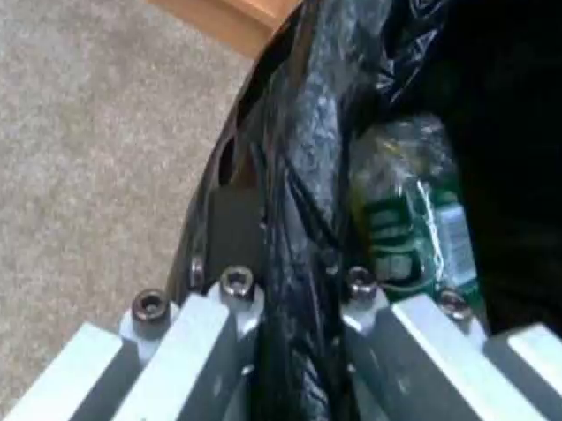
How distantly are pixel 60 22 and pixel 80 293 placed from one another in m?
0.279

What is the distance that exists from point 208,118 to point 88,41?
165 mm

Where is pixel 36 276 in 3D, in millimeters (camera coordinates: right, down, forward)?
(-215, 44, 361)

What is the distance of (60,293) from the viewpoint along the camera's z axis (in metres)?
0.361

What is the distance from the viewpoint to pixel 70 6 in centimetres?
51.3

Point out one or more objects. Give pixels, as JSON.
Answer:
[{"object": "green label", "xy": [416, 214]}, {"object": "crinkly black liner", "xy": [373, 11]}]

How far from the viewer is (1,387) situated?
0.317 metres

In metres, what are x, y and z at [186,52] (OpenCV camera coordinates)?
(-0.123, -0.153, 0.542)

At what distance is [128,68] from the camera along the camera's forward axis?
50.0 centimetres

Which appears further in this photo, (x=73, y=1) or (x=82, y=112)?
(x=73, y=1)

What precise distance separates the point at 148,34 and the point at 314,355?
1.678ft

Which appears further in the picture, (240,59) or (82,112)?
(240,59)

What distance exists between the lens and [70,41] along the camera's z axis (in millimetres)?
489

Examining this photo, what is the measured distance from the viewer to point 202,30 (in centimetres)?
56.6

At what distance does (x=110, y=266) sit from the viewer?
0.388 meters

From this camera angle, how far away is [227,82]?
0.542 meters

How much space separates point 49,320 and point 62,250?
0.052m

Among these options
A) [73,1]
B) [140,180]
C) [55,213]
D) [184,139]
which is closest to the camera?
[55,213]
